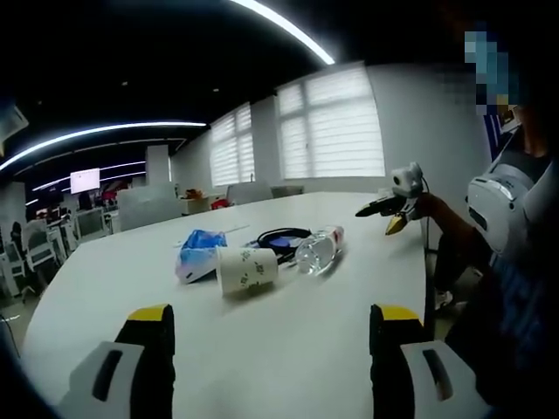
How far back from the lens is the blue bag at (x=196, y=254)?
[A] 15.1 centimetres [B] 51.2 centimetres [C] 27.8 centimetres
[C]
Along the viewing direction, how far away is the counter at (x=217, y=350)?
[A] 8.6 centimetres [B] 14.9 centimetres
[B]
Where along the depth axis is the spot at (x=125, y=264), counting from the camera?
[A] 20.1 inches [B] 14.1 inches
[B]
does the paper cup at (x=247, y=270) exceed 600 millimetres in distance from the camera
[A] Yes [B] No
[B]
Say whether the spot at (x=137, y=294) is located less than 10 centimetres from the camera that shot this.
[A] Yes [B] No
[B]
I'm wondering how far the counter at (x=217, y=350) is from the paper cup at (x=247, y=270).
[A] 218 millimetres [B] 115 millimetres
[B]
